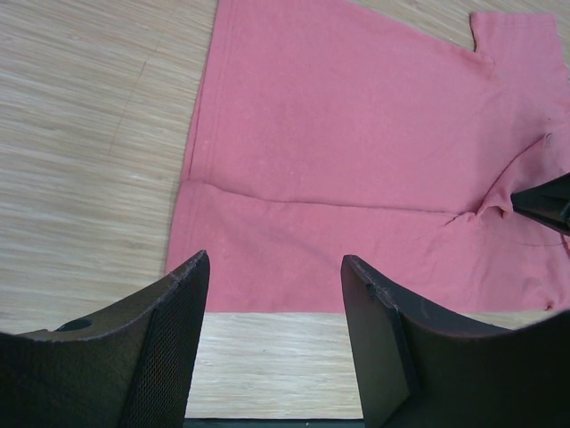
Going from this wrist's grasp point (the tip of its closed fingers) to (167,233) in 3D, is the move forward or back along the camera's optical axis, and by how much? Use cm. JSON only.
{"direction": "forward", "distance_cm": 18.7}

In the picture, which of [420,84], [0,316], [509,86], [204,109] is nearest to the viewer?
[0,316]

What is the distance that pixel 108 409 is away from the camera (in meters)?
0.064

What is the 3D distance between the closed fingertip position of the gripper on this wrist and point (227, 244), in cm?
21.1

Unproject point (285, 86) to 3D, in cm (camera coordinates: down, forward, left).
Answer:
(-14.6, 39.2, 0.0)

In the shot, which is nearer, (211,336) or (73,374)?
(73,374)

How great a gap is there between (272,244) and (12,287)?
9.12 inches

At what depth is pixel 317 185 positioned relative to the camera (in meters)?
0.396

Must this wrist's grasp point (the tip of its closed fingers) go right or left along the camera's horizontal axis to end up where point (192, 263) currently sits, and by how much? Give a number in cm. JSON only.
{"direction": "left", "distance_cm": 3.0}

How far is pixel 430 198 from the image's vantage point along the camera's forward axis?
1.475ft

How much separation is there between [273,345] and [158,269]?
0.462 ft

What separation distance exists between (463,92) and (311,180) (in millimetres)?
274

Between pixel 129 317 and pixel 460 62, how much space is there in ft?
1.814

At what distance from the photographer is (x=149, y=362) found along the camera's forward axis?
0.255 feet

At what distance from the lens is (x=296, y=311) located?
0.375 m

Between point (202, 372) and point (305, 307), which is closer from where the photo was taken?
point (202, 372)

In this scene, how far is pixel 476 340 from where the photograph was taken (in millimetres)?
48

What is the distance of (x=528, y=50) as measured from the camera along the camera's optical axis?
0.543 meters

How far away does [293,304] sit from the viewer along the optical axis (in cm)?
37.4

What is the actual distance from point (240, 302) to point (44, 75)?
0.277 meters

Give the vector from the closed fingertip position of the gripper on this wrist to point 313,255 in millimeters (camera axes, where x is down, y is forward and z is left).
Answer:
(25, 236, -33)

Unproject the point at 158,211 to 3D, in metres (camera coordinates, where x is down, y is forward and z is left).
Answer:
(-0.004, 0.335, 0.122)

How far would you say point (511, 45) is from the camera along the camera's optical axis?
52.9 cm

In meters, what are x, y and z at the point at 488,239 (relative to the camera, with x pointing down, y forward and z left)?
(0.032, 0.478, -0.280)

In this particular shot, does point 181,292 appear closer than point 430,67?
Yes

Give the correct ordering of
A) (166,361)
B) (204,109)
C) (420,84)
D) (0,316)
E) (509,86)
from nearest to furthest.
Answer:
(166,361)
(0,316)
(204,109)
(420,84)
(509,86)
